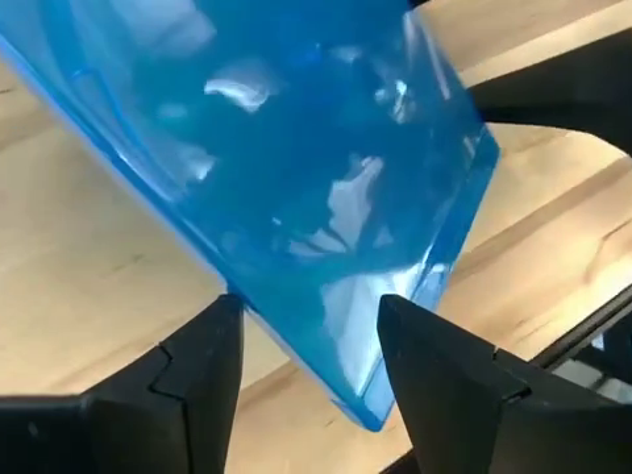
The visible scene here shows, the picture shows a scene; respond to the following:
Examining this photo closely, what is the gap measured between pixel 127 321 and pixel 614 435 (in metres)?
0.14

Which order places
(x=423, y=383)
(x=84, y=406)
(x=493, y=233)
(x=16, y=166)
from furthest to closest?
(x=493, y=233), (x=16, y=166), (x=423, y=383), (x=84, y=406)

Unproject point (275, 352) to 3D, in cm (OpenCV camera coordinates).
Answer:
(-1.8, 5.0, 18.3)

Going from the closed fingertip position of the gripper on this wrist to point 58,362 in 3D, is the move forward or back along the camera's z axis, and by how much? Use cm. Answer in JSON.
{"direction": "forward", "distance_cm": 3.0}

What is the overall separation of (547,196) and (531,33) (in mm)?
94

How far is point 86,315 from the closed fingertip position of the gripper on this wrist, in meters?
0.09

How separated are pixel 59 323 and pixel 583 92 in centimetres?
20.0

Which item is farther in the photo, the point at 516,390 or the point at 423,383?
the point at 423,383

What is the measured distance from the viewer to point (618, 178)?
0.30m

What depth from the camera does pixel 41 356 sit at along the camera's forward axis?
5.39 inches

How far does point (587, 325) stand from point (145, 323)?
0.29m

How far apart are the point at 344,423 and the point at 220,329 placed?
0.15 m

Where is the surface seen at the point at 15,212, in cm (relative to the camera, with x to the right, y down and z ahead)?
(-9.7, -0.8, 12.9)

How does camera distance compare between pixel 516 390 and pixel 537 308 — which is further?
pixel 537 308

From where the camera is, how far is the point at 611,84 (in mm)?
153

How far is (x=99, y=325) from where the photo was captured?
0.14 m

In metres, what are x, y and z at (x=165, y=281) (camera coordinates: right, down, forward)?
(-0.057, 0.017, 0.156)

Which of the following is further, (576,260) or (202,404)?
(576,260)

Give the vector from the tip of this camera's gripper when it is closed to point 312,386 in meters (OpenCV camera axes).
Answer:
(-0.003, 0.048, 0.085)

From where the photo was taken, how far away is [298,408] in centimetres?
19.1

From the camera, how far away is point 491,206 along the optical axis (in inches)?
9.59

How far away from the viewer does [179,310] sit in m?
0.16

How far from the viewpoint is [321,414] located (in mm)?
198

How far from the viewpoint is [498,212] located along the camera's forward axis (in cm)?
24.7

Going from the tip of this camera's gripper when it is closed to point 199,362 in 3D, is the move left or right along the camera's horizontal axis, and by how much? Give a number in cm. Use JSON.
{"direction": "left", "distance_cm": 2.0}

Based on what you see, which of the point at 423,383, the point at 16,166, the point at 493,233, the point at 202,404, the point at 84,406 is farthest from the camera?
the point at 493,233

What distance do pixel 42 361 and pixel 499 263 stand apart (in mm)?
230
